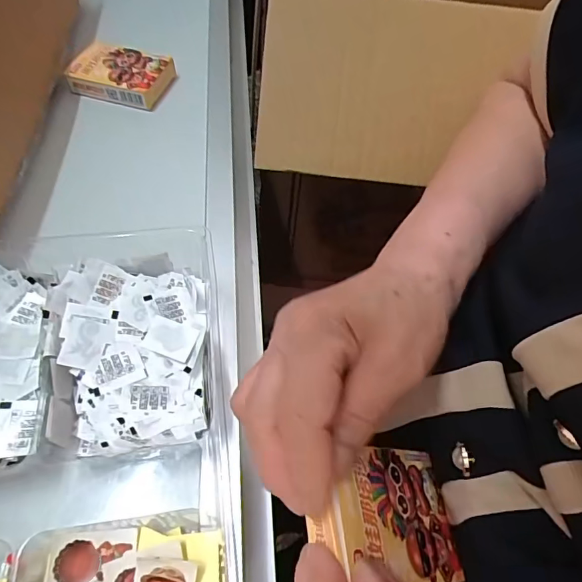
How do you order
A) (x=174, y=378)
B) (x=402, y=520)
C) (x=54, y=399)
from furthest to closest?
(x=174, y=378), (x=54, y=399), (x=402, y=520)

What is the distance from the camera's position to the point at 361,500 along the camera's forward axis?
0.205 meters

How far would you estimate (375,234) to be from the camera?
67.1cm

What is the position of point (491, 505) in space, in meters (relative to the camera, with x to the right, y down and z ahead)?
(0.101, 0.108, 0.220)

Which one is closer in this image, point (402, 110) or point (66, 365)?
point (66, 365)

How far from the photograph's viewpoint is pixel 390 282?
200 millimetres

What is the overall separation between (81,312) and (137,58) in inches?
12.13

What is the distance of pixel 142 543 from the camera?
22.7 cm

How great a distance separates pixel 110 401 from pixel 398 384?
0.174m

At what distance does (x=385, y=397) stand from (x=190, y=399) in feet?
0.455

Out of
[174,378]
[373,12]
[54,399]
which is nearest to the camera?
[54,399]

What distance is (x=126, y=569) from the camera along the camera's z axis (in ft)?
0.719

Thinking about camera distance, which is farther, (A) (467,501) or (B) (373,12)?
(B) (373,12)

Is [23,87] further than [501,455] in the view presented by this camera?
Yes

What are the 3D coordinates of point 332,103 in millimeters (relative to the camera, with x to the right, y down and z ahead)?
(38, -170, 399)

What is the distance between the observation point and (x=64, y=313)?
27.6 cm

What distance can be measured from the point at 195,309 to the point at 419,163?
250 millimetres

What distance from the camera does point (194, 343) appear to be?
0.288 m

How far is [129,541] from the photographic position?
225 millimetres

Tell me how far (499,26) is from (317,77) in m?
0.171

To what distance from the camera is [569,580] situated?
226mm

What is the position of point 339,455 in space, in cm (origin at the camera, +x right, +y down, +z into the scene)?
(2.2, 7.3, 19.4)

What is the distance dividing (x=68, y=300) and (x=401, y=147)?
12.20 inches
